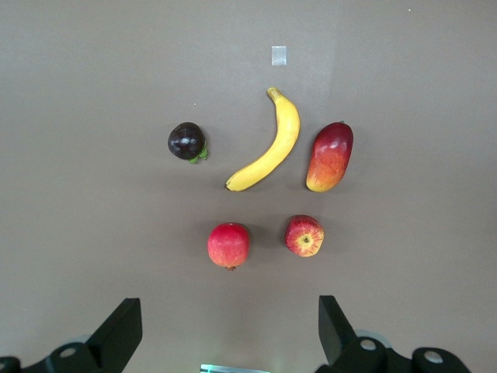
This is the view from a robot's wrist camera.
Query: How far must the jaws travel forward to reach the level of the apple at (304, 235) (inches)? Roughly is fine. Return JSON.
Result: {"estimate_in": 14}
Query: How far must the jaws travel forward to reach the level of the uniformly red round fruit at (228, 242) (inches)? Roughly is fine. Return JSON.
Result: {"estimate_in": 14}
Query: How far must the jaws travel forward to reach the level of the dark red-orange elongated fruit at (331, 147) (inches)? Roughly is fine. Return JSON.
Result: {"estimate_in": 13}
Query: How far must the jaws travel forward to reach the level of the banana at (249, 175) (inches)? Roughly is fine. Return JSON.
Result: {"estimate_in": 14}
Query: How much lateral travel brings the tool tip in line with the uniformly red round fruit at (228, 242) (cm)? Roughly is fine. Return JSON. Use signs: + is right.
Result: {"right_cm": -3}
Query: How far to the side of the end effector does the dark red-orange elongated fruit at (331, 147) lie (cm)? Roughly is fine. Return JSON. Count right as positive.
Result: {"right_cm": 14}
